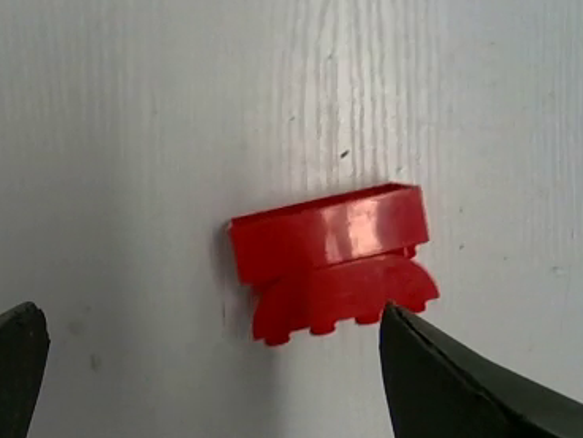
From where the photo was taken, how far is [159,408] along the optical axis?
23.2 centimetres

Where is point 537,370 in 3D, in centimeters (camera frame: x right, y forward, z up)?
(9.6, 24.9, -6.0)

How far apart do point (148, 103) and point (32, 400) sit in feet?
0.397

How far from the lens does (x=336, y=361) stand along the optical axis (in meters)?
0.239

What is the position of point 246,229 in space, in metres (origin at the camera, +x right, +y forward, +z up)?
(-0.015, 0.200, -0.003)

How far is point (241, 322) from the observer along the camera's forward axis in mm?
233

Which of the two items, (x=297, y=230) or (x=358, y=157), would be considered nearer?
(x=297, y=230)

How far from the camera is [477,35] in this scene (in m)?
0.234

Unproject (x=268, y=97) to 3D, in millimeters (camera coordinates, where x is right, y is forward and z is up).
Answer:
(-9, 227, 44)

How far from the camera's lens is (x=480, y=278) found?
24.3cm

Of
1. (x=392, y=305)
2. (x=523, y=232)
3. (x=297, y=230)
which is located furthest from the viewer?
(x=523, y=232)

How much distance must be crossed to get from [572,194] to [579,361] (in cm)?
6.6

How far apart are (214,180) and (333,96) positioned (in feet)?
0.173

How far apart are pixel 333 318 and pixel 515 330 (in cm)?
8.4

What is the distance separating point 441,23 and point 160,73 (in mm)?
103

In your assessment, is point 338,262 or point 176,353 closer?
point 338,262

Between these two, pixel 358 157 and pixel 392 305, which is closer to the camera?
pixel 392 305

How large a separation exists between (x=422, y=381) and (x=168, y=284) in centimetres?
13.1

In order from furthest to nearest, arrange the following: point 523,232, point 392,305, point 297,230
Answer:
point 523,232 > point 297,230 > point 392,305

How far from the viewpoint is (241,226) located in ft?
0.658

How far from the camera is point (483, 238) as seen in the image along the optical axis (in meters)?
0.241

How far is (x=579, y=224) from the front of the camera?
24.5cm

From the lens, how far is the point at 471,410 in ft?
0.311
